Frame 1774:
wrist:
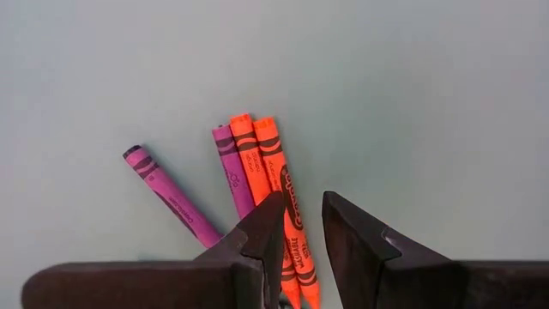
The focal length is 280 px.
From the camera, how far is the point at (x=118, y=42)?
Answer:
109 millimeters
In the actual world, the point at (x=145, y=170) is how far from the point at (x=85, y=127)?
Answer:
32 millimeters
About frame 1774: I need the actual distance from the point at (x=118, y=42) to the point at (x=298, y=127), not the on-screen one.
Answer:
79 millimeters
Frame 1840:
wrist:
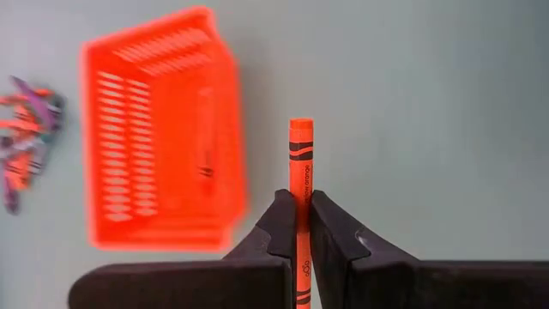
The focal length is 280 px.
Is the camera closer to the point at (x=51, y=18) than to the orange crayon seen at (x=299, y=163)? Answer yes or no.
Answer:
no
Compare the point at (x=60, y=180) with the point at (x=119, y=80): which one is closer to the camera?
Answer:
the point at (x=119, y=80)
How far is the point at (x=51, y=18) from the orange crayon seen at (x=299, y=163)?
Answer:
389 millimeters
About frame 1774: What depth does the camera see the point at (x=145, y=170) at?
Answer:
116 millimeters
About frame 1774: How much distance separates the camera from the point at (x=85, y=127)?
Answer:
117 millimeters
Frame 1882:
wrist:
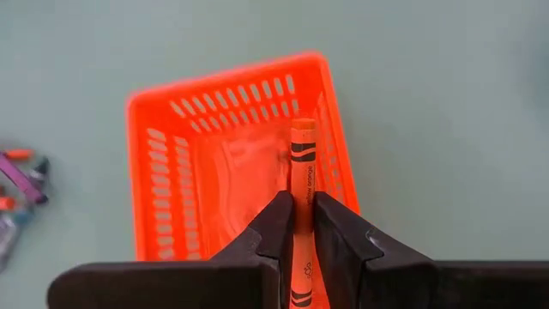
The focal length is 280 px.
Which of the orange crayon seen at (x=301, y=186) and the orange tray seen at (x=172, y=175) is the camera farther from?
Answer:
the orange tray
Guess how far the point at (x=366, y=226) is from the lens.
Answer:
75 millimeters
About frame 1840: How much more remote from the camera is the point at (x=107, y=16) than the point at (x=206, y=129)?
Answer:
52 millimeters
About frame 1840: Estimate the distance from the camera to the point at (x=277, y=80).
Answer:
220 millimeters
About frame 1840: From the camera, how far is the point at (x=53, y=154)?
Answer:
307 millimeters
